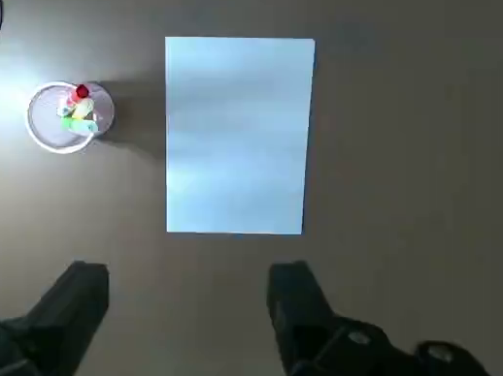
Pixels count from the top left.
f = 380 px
Operator: distance from camera to the white paper sheet? (Unit: millimetres) Just the number.
Robot: 548
Operator: Estimate the actual length of the white paper sheet. (Unit: millimetres) Just the number.
Robot: 295
Operator: Please work out how wide the white paper sheet is. (Unit: millimetres) Just the number.
Robot: 209
